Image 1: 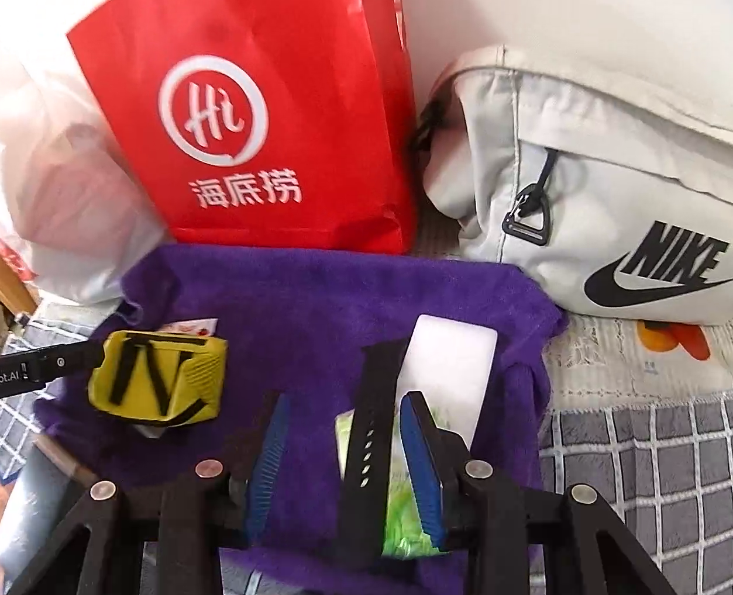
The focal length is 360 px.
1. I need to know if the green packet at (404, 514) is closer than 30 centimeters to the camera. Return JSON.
{"result": true}
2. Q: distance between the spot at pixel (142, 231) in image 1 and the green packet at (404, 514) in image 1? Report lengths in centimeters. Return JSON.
{"result_cm": 33.8}
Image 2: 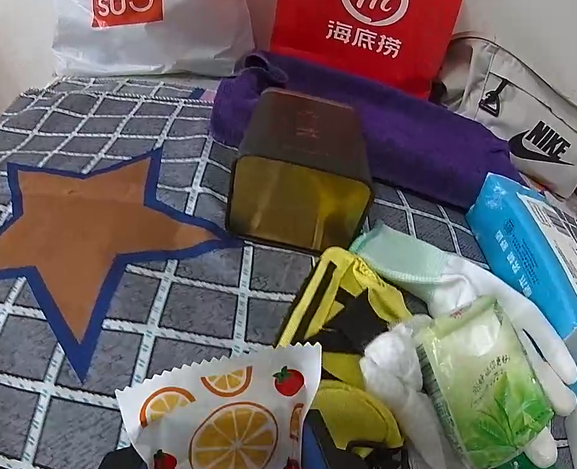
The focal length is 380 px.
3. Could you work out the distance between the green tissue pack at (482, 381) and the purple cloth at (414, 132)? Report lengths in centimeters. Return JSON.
{"result_cm": 36.5}
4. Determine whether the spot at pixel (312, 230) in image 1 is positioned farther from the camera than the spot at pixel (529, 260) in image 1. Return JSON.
{"result": true}
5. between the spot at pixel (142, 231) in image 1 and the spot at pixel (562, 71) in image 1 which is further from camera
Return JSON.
{"result": "spot at pixel (142, 231) in image 1"}
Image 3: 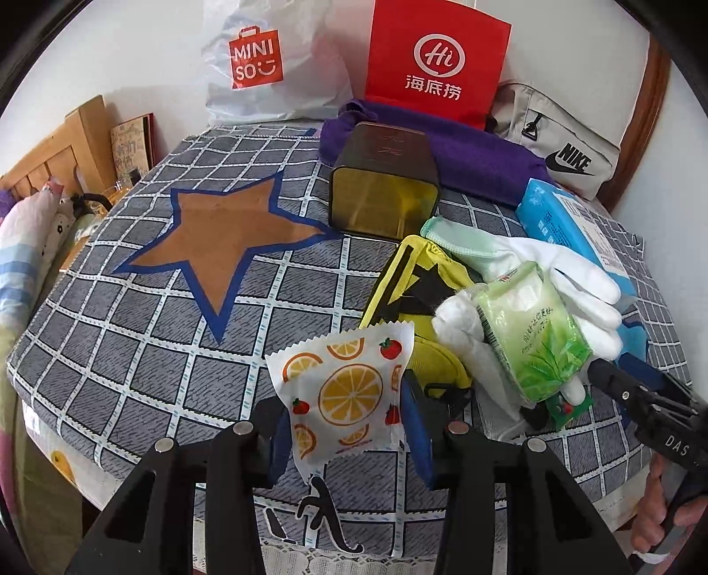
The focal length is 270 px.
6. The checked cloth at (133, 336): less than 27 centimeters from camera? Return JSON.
{"result": true}
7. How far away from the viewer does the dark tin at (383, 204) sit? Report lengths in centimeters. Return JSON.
{"result_cm": 19.0}
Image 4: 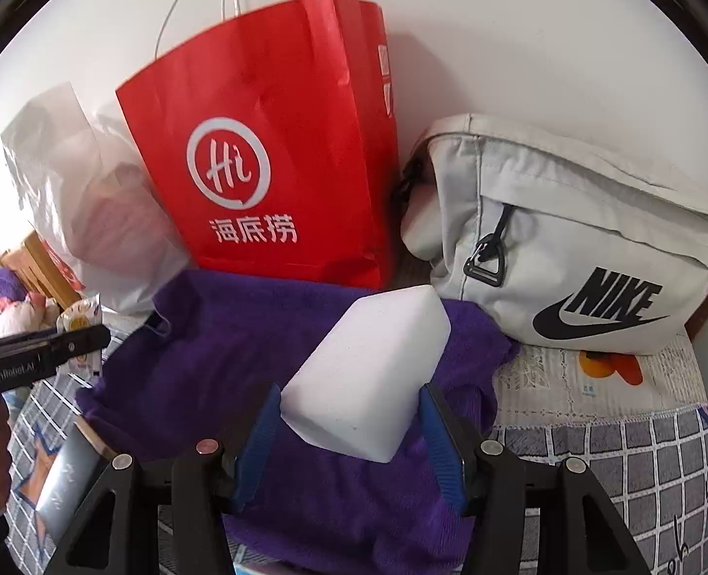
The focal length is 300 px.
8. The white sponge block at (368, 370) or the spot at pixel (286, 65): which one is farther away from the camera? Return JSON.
{"result": "spot at pixel (286, 65)"}
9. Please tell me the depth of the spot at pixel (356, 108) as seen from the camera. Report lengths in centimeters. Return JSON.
{"result_cm": 16.9}
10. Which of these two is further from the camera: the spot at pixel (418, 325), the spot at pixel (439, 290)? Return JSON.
{"result": "spot at pixel (439, 290)"}
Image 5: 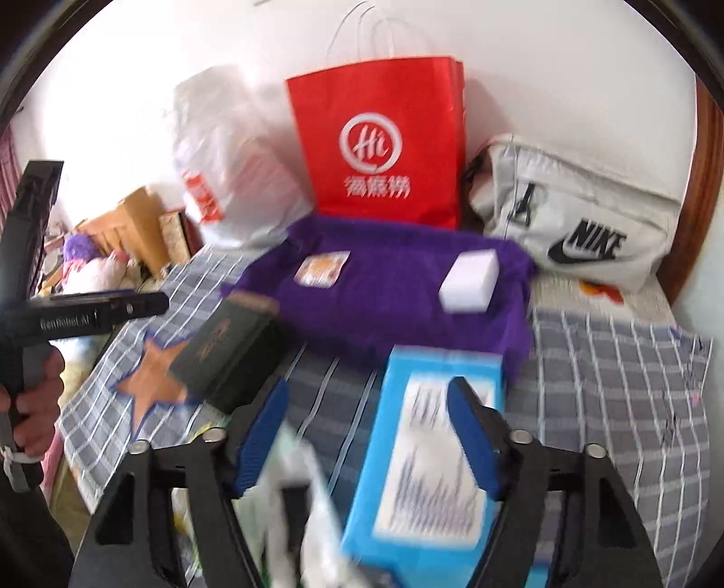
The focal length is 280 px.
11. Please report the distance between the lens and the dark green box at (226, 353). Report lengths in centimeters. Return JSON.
{"result_cm": 22.8}
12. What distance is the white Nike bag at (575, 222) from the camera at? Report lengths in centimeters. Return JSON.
{"result_cm": 26.8}
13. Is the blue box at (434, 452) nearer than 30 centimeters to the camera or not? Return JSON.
{"result": true}
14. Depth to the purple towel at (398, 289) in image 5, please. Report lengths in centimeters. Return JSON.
{"result_cm": 33.9}
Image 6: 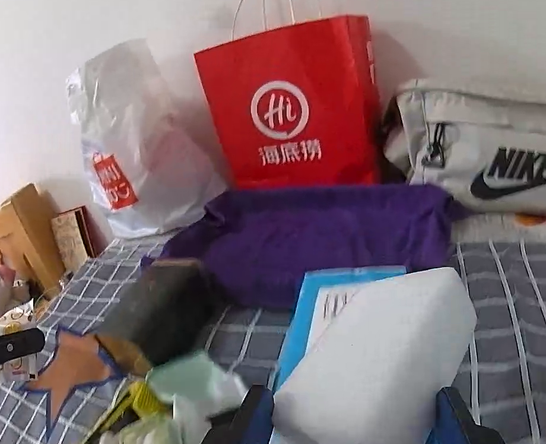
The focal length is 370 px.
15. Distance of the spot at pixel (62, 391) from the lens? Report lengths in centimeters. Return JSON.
{"result_cm": 35.2}
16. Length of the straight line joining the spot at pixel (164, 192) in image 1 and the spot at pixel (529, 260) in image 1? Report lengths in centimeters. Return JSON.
{"result_cm": 29.2}
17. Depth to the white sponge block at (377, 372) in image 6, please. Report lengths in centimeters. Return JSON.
{"result_cm": 10.1}
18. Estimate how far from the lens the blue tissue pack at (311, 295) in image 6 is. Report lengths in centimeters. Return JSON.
{"result_cm": 28.9}
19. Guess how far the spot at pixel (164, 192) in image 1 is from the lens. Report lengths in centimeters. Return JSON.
{"result_cm": 26.6}
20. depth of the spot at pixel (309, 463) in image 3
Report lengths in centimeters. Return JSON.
{"result_cm": 10.4}
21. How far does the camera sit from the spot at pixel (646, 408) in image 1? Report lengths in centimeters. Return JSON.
{"result_cm": 18.3}
